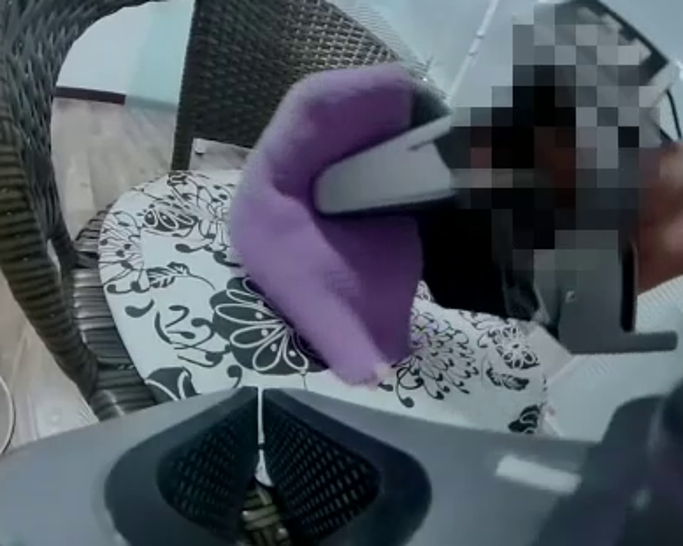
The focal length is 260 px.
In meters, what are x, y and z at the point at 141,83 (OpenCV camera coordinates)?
(-1.434, -1.504, 1.372)

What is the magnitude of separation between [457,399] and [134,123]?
6.415 ft

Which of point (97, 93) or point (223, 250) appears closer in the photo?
point (223, 250)

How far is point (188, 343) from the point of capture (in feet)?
0.321

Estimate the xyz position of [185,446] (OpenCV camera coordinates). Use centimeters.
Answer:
(-4.0, 5.0, 5.7)

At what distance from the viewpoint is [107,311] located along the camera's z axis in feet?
0.310

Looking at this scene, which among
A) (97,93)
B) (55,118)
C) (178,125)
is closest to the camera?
(178,125)

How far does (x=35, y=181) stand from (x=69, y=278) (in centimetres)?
6.2

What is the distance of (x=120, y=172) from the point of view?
75.9 centimetres

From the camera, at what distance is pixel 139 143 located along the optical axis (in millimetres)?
1020

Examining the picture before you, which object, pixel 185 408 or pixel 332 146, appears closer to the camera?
pixel 185 408

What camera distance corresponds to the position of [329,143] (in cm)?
12.2

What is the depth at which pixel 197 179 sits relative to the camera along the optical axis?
241 millimetres

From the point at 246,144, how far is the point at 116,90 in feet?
7.025

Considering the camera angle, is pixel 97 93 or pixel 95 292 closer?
pixel 95 292

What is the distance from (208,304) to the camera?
11.9cm

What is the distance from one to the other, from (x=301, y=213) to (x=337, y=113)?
0.170 feet

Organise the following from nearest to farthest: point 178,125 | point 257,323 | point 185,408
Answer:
1. point 185,408
2. point 257,323
3. point 178,125

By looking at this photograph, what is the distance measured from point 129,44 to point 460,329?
8.103 feet

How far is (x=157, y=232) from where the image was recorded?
13.7 centimetres

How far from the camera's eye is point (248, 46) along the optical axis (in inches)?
9.93

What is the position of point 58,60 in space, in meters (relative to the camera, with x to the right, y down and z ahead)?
(-0.143, -0.121, 0.065)

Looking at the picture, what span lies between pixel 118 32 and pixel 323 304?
2.427 m
